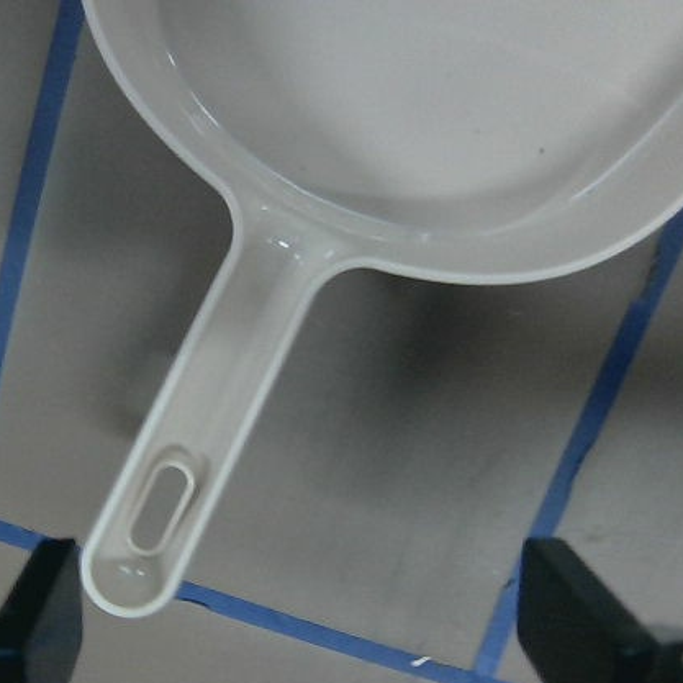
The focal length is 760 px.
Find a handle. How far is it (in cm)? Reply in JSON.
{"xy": [239, 331], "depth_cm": 28.0}
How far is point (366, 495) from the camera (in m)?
0.31
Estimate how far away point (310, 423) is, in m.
0.31
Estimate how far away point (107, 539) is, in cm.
29.4
